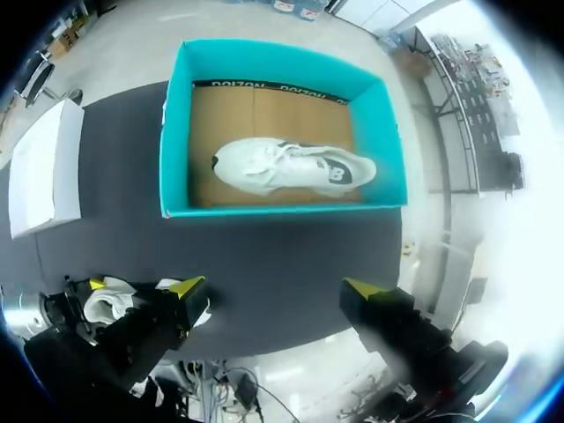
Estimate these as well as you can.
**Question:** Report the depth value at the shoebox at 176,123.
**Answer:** Somewhere near 22.6 cm.

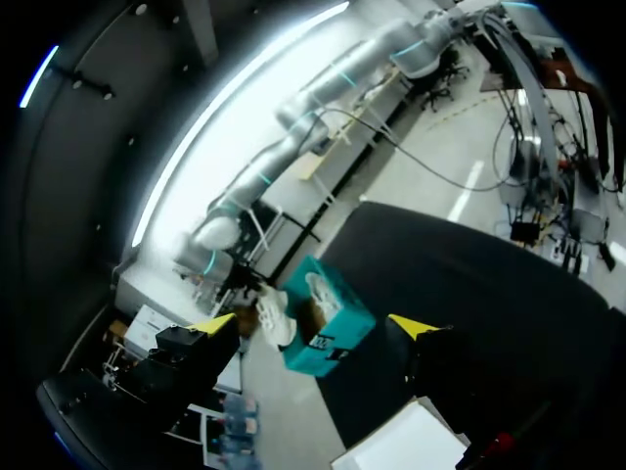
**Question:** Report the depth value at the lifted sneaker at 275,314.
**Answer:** Somewhere near 66.0 cm.

